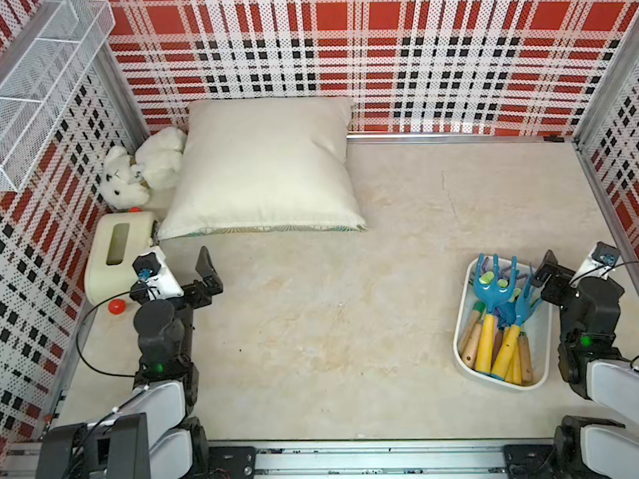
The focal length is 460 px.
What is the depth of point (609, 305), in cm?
66.0
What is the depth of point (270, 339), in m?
0.901
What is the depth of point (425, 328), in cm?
90.9
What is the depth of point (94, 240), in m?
0.922
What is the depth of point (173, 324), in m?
0.659
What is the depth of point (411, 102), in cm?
122.5
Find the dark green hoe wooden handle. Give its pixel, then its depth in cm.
(527, 376), 83.2 cm
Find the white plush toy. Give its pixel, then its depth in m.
(129, 180), 1.050 m
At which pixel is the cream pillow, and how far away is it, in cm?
(245, 166), 102.5 cm
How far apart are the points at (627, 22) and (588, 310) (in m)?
0.693
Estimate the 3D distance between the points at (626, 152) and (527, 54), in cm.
33.3
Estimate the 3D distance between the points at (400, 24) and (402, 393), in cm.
75.9
